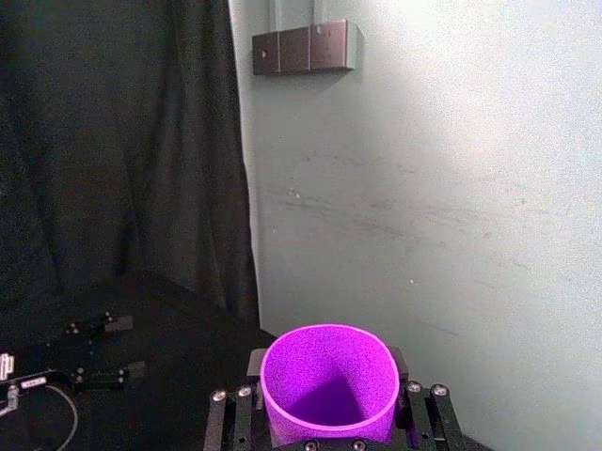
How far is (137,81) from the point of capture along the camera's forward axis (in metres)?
0.83

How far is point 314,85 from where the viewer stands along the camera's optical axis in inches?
32.55

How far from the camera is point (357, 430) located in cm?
11.6

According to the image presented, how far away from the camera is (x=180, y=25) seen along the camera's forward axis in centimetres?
85.0

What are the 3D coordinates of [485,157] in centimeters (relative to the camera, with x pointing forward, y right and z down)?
(63.9, 32.2, -12.0)

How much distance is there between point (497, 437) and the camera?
75.2 centimetres

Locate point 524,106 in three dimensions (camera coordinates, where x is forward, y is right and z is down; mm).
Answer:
(585, 357, -191)

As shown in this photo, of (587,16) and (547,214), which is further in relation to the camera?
(547,214)

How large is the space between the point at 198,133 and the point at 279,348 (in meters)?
0.87

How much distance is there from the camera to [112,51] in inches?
30.80

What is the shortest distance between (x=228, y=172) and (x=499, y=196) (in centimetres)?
63.5

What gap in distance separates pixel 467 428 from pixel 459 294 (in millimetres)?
311

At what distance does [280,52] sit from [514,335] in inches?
29.44

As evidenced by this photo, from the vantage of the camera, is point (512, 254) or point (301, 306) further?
point (301, 306)

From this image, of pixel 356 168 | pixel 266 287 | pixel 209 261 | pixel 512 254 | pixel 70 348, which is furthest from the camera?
pixel 266 287

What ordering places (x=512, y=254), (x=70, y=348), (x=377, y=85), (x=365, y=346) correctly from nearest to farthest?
(x=365, y=346)
(x=70, y=348)
(x=512, y=254)
(x=377, y=85)

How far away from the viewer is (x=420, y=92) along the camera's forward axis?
683 mm

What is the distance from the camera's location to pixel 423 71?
2.204ft

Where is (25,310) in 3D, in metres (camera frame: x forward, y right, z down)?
(0.747, -0.559, 0.172)

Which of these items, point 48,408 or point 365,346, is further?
point 48,408

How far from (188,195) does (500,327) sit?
76.9 cm

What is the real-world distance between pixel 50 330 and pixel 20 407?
212 mm

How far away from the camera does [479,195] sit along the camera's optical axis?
0.66m
